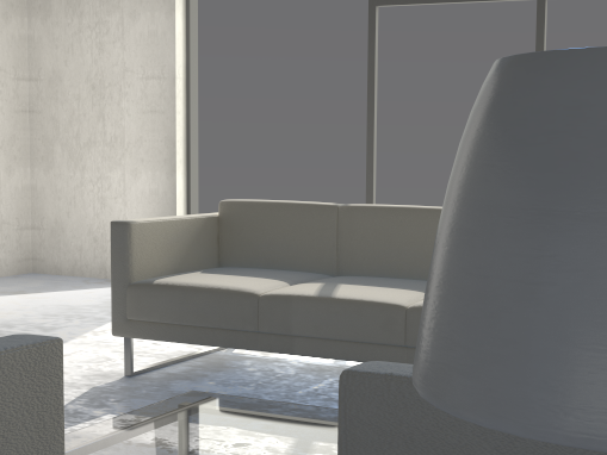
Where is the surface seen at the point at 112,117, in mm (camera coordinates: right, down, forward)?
(-1227, -711, 7010)

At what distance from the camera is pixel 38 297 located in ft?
20.5

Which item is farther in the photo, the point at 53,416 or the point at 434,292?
the point at 53,416

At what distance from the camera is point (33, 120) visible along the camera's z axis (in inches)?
288

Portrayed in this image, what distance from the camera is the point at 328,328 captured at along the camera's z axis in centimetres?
361

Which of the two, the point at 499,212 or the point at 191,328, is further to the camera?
the point at 191,328

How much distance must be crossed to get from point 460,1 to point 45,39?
2.87 meters

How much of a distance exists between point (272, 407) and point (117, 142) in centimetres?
448

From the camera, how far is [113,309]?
407 centimetres

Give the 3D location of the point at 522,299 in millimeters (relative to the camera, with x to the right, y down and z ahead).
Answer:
(121, 40, 576)

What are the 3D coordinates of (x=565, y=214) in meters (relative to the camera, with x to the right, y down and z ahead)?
(0.14, -0.01, 0.56)

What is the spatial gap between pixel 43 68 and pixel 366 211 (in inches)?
149

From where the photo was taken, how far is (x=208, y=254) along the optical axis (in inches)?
176

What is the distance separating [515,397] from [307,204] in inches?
148

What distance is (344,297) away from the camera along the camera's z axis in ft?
11.8

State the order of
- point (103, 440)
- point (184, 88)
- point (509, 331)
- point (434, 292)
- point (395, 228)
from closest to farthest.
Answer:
point (509, 331)
point (434, 292)
point (103, 440)
point (395, 228)
point (184, 88)

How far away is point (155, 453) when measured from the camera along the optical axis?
2376 millimetres

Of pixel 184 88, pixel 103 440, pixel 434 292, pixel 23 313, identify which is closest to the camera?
pixel 434 292

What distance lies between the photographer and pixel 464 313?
61 cm

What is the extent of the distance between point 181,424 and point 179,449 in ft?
0.73

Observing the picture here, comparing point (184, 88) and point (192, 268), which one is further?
point (184, 88)

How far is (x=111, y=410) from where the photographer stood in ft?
11.6

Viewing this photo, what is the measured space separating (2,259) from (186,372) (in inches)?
134
